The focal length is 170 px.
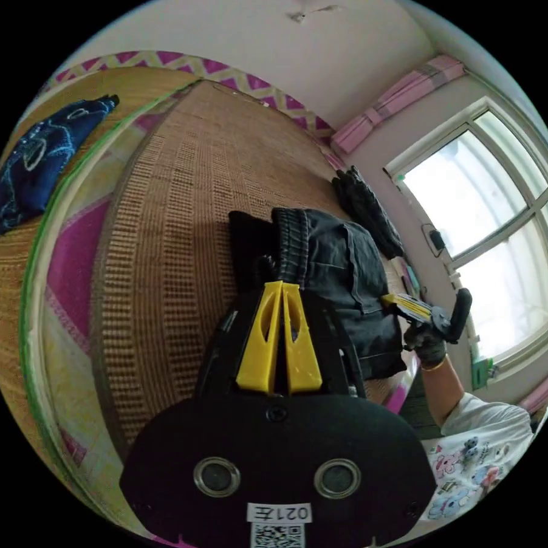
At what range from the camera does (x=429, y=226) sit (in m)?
1.015

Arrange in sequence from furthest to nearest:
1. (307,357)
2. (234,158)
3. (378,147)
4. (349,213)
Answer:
1. (378,147)
2. (349,213)
3. (234,158)
4. (307,357)

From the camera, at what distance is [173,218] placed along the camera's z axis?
0.192 metres

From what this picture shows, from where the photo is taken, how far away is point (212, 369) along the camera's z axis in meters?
0.064

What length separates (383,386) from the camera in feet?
0.952

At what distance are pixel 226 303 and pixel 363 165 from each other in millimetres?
1894

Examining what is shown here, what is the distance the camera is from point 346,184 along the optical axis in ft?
1.910

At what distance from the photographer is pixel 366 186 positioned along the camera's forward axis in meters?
0.505

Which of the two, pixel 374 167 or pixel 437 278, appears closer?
pixel 437 278

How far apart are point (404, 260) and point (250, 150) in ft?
4.216

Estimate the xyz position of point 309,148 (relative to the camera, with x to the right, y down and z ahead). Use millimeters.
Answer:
(207, -770, 884)

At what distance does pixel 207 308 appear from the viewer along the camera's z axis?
0.582ft

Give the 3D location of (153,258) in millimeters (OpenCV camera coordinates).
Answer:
(-130, -18, 161)

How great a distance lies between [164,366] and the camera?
0.416 feet

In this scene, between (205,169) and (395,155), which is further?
(395,155)

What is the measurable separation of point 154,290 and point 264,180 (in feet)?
1.076

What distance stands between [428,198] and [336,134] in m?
1.120

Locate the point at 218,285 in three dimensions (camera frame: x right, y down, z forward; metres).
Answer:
(-0.065, 0.014, 0.197)

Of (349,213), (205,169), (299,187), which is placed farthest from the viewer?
(349,213)

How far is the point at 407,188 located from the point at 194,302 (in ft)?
5.811

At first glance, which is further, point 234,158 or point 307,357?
point 234,158

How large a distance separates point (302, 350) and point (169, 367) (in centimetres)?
13.3

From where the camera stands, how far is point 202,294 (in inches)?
7.08
